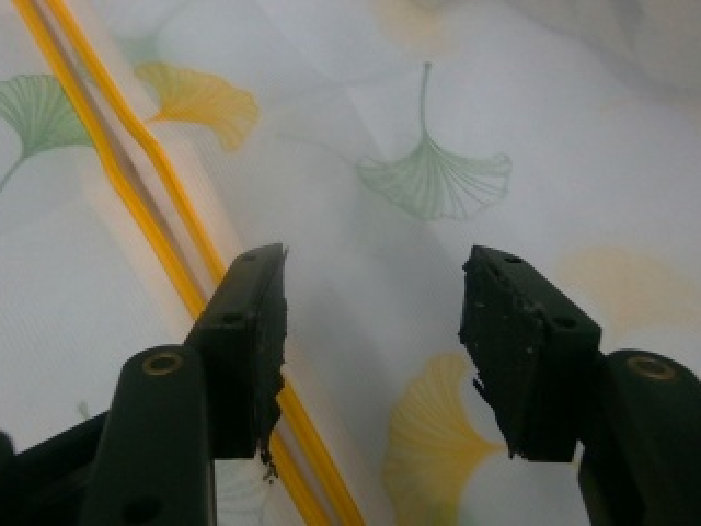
Question: Compare the depth of pixel x=483, y=119 and pixel x=211, y=364. Which is farther?
Answer: pixel x=483, y=119

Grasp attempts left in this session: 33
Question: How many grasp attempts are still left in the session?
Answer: There are 33 grasp attempts left.

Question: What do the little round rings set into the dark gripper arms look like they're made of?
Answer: Brass-coloured metal

Question: I need to know which is nearer the camera, pixel x=272, y=266 or the spot seen at x=139, y=165.
Answer: pixel x=272, y=266

Question: Find the real distance, not the image one, between the spot seen at x=139, y=165 and pixel x=217, y=259. (Unit: metres)
Answer: 0.045

Question: Determine the distance from pixel x=193, y=180 to the spot seen at x=434, y=165. (Unit: metres)
Answer: 0.087

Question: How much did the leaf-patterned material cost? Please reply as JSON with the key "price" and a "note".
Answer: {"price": null, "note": "The photo can't show what the material cost."}

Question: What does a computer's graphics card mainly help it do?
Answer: Render images and video

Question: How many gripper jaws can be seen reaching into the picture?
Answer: There are two gripper jaws in view.

